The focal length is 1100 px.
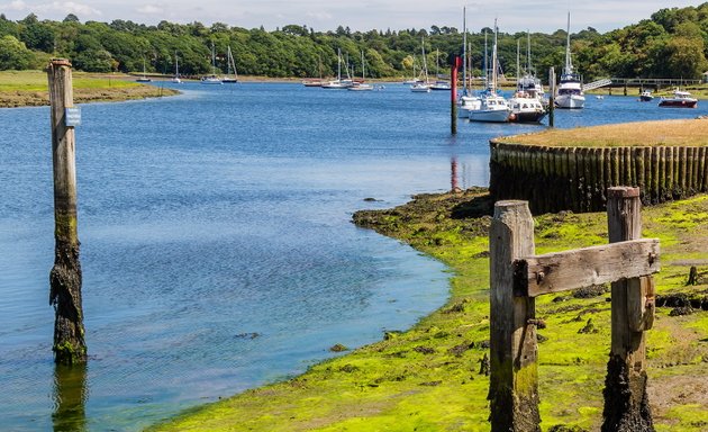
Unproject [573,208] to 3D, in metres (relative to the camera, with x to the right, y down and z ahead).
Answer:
(6.55, -0.22, 32.69)

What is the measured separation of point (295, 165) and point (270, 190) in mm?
14469

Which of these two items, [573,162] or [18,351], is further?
[573,162]

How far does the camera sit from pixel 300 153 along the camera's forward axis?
7788 cm

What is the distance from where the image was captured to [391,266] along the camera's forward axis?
30.4 metres

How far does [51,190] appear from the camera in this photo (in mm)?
51844

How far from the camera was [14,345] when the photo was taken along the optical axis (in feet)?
72.1

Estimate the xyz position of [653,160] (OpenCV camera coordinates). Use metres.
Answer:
(8.65, -1.61, 31.64)

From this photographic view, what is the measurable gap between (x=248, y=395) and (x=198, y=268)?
1343 cm

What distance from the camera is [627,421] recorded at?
12.3 m

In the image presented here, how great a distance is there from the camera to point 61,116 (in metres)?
20.1

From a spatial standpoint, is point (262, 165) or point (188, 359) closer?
point (188, 359)

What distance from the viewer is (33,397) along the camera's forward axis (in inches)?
733

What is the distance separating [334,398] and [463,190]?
30.7 metres

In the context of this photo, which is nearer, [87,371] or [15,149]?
[87,371]

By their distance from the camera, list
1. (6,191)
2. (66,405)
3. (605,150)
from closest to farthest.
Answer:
(66,405) → (605,150) → (6,191)

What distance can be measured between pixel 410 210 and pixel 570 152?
889cm

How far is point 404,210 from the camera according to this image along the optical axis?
40469mm

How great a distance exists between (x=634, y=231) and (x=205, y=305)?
15316 mm

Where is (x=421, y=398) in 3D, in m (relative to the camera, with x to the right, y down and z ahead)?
(0.95, 2.55, 15.31)

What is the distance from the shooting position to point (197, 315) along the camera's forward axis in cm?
2470

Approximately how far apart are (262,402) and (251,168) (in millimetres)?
49776

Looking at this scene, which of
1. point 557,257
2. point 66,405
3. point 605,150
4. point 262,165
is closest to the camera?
point 557,257
